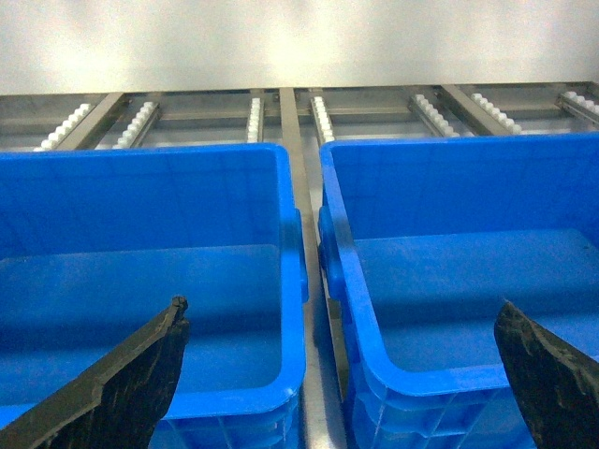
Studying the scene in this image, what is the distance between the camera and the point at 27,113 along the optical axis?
40.47 inches

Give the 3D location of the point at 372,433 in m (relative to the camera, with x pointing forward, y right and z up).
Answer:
(0.286, 0.049, -0.152)

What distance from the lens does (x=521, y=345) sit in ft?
0.293

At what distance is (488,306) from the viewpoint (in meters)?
0.475

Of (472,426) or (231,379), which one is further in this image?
(231,379)

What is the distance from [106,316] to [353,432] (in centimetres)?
32.4

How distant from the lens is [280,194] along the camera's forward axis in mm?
381

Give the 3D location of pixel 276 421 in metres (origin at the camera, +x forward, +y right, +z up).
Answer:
(0.234, -0.019, -0.117)

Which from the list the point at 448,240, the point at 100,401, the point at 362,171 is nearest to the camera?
the point at 100,401

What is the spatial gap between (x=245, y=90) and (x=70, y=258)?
70.1 centimetres

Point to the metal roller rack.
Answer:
[299, 107]

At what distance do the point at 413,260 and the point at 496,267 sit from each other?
11.4 centimetres

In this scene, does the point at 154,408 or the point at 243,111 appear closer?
the point at 154,408

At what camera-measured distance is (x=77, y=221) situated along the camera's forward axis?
1.635 ft

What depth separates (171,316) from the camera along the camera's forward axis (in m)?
0.089

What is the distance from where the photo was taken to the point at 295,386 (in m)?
0.220

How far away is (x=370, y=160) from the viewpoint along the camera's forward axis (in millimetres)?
467

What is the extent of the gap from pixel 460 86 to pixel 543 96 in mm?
249
